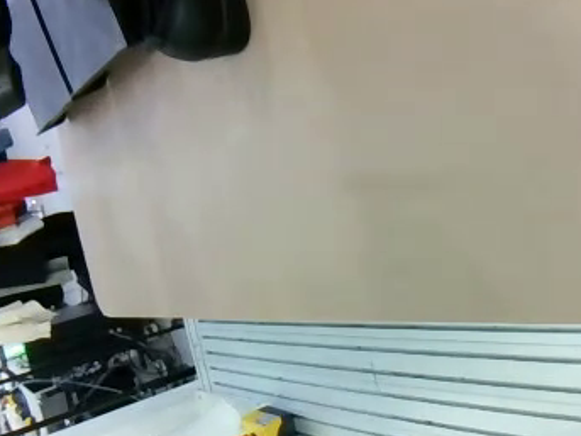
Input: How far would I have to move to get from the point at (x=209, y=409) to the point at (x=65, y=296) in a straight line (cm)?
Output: 146.6cm.
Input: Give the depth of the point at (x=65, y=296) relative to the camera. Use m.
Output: 2.354m.
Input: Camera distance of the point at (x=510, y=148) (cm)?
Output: 38.6cm.
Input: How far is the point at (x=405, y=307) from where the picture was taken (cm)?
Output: 49.1cm.
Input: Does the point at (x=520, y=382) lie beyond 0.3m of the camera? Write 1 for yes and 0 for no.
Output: 1
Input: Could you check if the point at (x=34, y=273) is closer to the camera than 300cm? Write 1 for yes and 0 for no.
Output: 1
